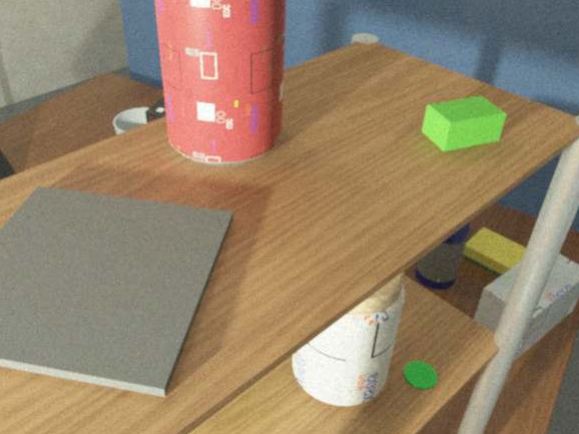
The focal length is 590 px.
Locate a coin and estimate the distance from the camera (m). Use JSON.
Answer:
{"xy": [420, 375], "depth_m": 0.469}

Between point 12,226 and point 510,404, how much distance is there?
2.028ft

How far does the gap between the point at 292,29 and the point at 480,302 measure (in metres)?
0.65

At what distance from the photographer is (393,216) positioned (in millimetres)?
294

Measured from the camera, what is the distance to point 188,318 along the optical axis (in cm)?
23.0

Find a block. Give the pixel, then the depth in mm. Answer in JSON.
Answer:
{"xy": [463, 123], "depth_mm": 334}

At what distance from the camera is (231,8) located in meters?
0.27

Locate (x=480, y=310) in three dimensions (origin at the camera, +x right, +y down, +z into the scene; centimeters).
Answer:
(24.1, 11.8, 76.5)

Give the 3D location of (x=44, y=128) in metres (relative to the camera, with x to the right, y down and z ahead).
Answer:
(-0.490, -0.178, 1.152)

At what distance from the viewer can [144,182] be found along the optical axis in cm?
30.8

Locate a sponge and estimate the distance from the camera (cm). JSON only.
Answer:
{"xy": [493, 251], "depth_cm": 87.2}

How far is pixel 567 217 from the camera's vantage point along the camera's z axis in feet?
1.34

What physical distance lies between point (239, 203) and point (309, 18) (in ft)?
2.91

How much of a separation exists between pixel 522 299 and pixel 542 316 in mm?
305

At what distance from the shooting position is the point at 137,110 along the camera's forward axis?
39.97 inches

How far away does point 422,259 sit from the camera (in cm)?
83.3

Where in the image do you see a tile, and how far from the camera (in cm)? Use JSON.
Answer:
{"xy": [83, 290], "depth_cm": 23.9}

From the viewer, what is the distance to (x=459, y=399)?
2.315ft
